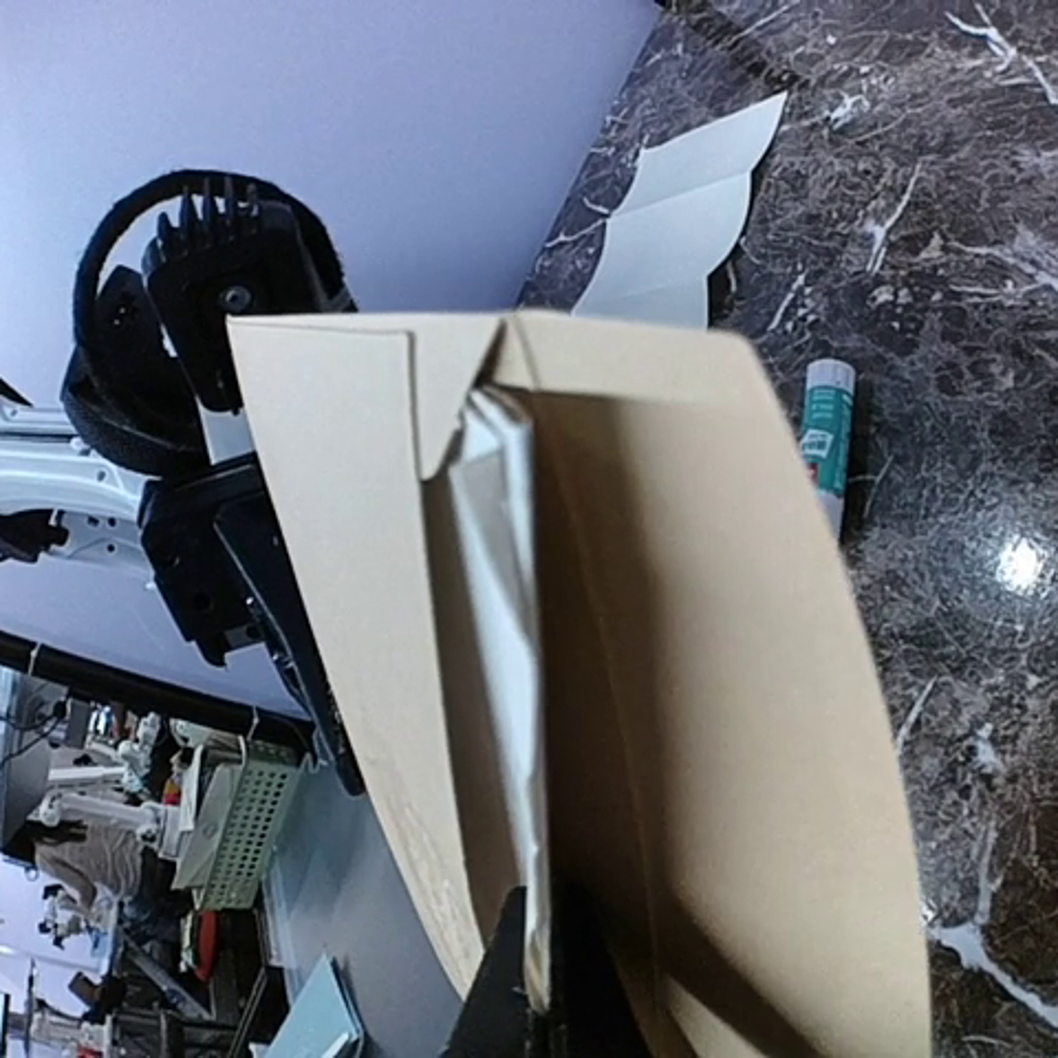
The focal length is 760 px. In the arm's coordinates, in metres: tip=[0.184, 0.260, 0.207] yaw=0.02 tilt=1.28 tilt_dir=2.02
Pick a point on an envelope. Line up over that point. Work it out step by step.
Envelope: at (728, 814)
Spot straight below the gripper: (1048, 894)
Gap right in the image ≈ 0.040 m, after correcting for the viewing angle (in raw pixels, the point is left of the landing spot)
Gap up in the image ≈ 0.005 m
Image right, in the arm's axes = (cos(yaw), sin(yaw)) = (cos(0.02), sin(0.02)) = (1.000, 0.020)
Image up, in the arm's axes = (-sin(yaw), cos(yaw)) = (-0.020, 1.000)
Move = gap right × image right + gap up × image up = 0.040 × (1.000, 0.020) + 0.005 × (-0.020, 1.000) = (0.040, 0.006) m
New position = tip + move = (0.184, 0.260) + (0.040, 0.006) = (0.224, 0.266) m
Distance to move = √(0.040² + 0.006²) = 0.040 m
Already lined up (within 0.02 m)? 0.040 ≥ 0.02, so no
